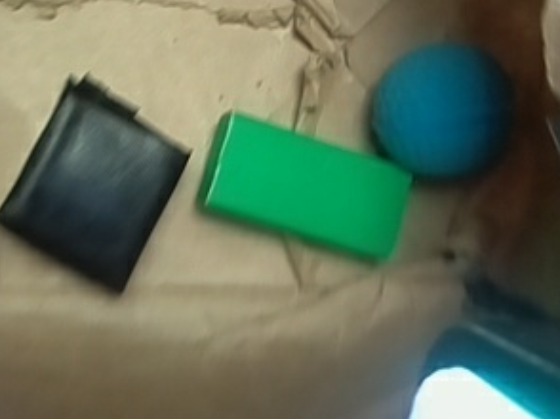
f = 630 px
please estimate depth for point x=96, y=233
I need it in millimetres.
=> Around 178 millimetres.
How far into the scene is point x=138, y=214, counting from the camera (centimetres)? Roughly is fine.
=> 18 centimetres or so.
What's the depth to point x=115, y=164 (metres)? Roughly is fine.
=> About 0.18 metres from the camera.
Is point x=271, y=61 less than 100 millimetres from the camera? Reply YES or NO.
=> NO
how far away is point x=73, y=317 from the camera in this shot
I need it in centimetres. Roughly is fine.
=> 19 centimetres or so.
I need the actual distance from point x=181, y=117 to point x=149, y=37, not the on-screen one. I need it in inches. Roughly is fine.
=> It comes to 1 inch.
